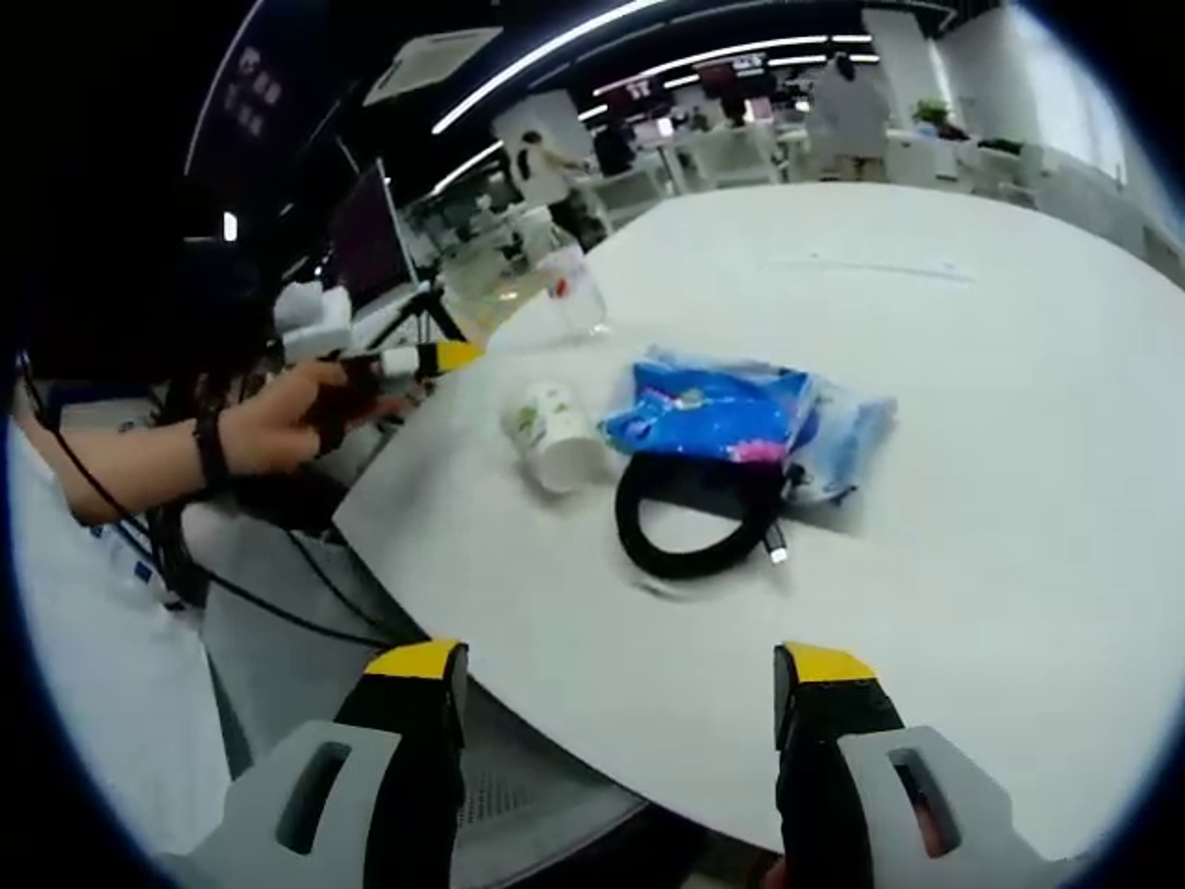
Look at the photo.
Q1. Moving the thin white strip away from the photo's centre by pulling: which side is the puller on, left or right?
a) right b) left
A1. a)

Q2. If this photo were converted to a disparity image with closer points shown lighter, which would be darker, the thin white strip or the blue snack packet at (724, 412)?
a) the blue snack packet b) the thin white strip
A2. b)

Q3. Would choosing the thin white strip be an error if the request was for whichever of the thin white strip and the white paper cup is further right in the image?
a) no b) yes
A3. a)

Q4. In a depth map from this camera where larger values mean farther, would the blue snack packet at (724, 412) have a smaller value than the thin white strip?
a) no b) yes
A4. b)

